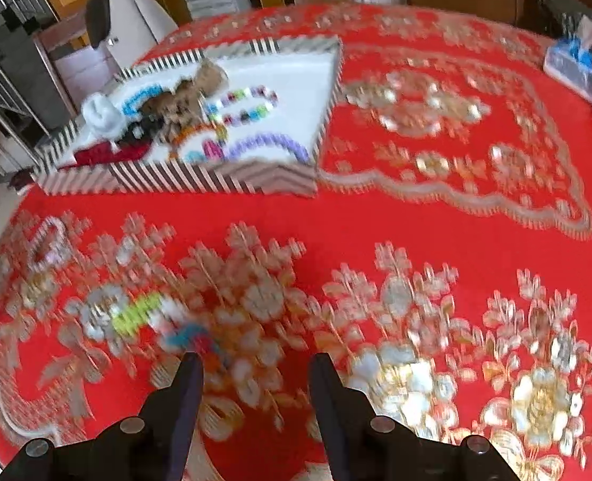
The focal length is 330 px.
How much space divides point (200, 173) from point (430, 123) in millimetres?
212

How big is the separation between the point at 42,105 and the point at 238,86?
2.29 m

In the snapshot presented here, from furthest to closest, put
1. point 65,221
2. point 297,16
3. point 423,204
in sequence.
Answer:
point 297,16 > point 65,221 > point 423,204

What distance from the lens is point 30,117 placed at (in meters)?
1.59

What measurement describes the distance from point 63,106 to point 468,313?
8.852ft

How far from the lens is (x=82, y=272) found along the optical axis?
23.7cm

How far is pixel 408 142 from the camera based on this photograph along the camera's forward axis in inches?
10.51

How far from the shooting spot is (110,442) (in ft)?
0.19

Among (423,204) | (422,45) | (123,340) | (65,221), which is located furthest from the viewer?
(422,45)

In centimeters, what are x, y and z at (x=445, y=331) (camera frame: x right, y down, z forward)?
(9.0, 5.0, 17.5)

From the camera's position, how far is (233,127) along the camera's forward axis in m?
0.31

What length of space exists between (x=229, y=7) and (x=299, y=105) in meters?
1.00

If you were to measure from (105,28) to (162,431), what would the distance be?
1.08 meters

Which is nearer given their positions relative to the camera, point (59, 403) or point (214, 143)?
point (59, 403)

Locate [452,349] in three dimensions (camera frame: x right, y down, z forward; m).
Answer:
(0.093, 0.060, 0.168)

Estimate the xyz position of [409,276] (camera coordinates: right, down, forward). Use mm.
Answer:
(72, 21, 198)

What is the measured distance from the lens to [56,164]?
1.052 ft

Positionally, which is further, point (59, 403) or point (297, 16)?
point (297, 16)

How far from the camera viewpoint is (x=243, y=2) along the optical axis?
3.289 ft

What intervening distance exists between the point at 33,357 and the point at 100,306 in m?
0.08

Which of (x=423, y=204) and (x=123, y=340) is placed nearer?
(x=123, y=340)

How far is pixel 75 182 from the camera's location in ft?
0.93

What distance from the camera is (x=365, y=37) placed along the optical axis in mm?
410
